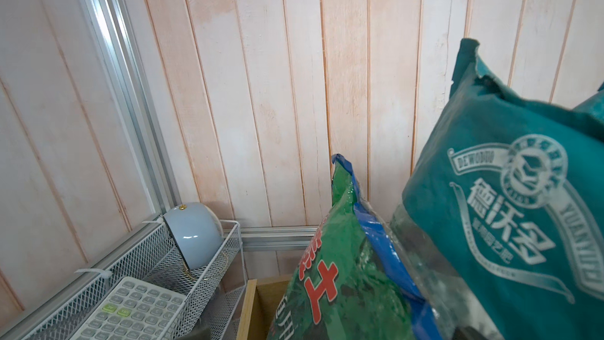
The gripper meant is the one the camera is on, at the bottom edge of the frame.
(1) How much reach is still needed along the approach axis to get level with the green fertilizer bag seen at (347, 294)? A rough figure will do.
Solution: approximately 3cm
